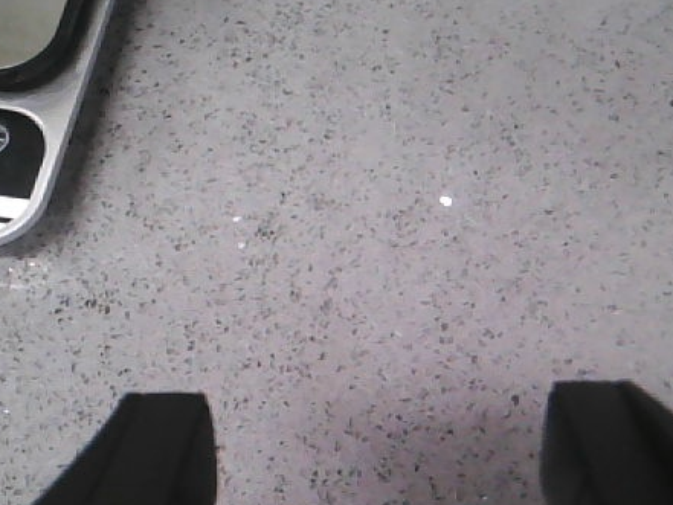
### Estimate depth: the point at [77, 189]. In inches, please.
About 10.9 inches.

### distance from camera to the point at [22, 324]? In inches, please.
About 10.2 inches.

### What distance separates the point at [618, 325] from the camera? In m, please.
About 0.260 metres.

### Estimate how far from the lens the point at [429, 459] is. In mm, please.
About 242 millimetres.

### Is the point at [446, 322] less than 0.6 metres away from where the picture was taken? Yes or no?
Yes.

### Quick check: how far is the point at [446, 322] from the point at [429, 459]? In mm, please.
About 47 millimetres.

